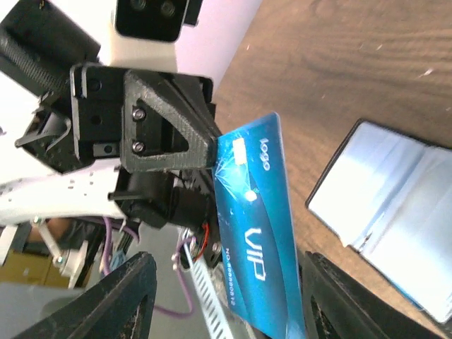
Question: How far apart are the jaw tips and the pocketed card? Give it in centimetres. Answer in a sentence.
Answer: That's about 3.9 centimeters.

